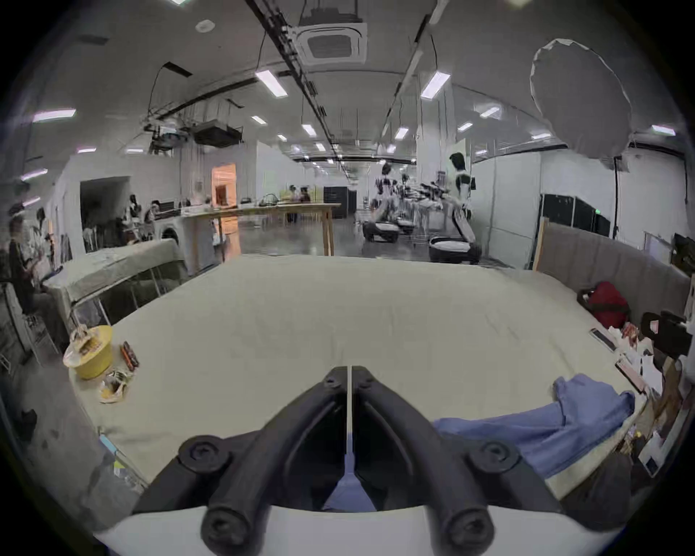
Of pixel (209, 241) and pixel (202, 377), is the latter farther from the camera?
No.
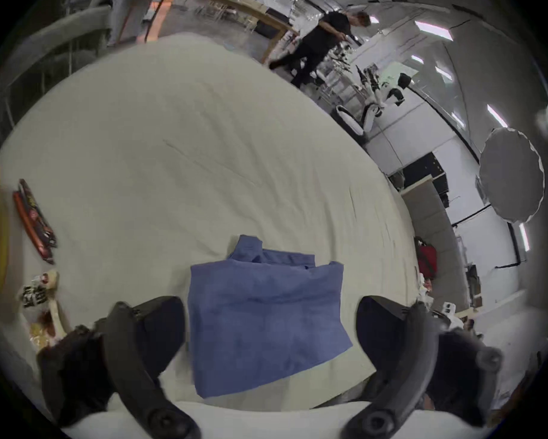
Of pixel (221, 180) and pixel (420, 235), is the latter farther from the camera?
Yes.
